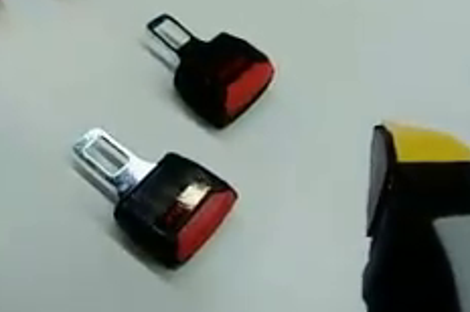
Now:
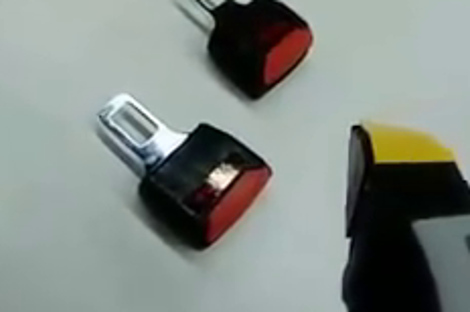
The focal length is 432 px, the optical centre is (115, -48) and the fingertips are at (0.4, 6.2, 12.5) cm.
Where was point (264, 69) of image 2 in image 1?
[226, 102]
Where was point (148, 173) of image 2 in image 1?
[122, 199]
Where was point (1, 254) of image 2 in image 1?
out of view
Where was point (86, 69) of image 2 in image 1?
[61, 108]
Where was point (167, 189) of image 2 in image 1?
[139, 213]
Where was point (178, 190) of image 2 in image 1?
[149, 213]
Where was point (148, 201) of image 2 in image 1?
[123, 225]
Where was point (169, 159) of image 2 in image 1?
[140, 185]
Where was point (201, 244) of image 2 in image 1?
[173, 263]
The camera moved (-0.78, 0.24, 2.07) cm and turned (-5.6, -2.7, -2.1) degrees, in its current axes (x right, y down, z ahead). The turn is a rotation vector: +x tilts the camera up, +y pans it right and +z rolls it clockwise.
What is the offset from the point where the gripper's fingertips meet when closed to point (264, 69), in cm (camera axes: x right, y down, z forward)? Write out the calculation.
Same point in image 1: (226, 102)
Lens distortion: too large to triangulate
Estimated depth ≈ 22.0 cm
Right of the camera ≈ 8.1 cm
Down from the camera ≈ 6.4 cm
Offset = (right, down, depth) - fingertips = (8.1, 6.4, 22.0) - (0.4, 6.2, 12.5) = (7.7, 0.2, 9.5) cm
Between the fingers? no
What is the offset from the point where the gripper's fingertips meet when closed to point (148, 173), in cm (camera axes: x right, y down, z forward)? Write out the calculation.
Same point in image 1: (122, 199)
Lens distortion: too large to triangulate
Estimated depth ≈ 18.1 cm
Right of the camera ≈ 1.6 cm
Down from the camera ≈ 10.2 cm
Offset = (right, down, depth) - fingertips = (1.6, 10.2, 18.1) - (0.4, 6.2, 12.5) = (1.2, 4.0, 5.6) cm
Between the fingers? no
